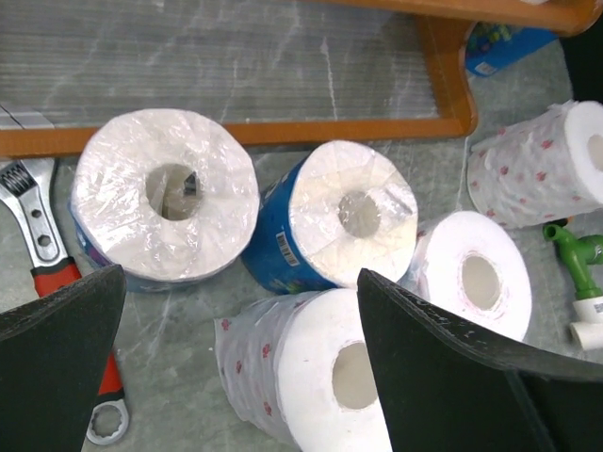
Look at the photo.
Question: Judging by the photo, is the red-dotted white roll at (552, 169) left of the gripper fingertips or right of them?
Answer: Right.

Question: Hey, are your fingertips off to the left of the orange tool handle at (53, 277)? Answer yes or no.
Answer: No.

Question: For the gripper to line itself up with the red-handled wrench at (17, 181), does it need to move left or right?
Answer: Left.

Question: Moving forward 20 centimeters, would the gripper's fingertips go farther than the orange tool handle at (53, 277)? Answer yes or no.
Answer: Yes.

